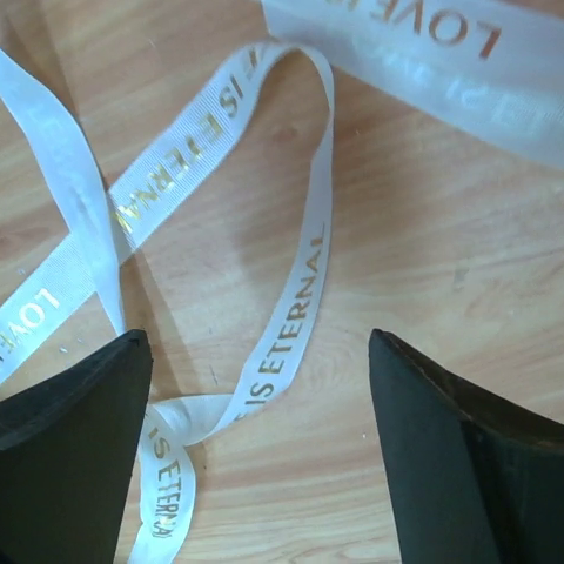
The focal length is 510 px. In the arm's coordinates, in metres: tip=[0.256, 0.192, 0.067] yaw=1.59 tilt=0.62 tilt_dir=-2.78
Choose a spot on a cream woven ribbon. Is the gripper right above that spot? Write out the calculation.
Cream woven ribbon: pixel (557, 88)
Where the gripper would land: (278, 284)
Offset right in the image ≈ 0.090 m
Offset up in the image ≈ 0.071 m
Image right, in the arm's axes = (cos(yaw), sin(yaw)) = (cos(1.59), sin(1.59)) = (-0.019, 1.000)
Image up, in the arm's axes = (-sin(yaw), cos(yaw)) = (-1.000, -0.019)
Move = offset right × image right + offset up × image up = 0.090 × (-0.019, 1.000) + 0.071 × (-1.000, -0.019) = (-0.073, 0.089) m
Target = tip + move = (0.256, 0.192) + (-0.073, 0.089) = (0.183, 0.281) m
Length of the move = √((-0.073)² + 0.089²) = 0.115 m
Lined up (within 0.02 m)? 0.115 ≥ 0.02, so no
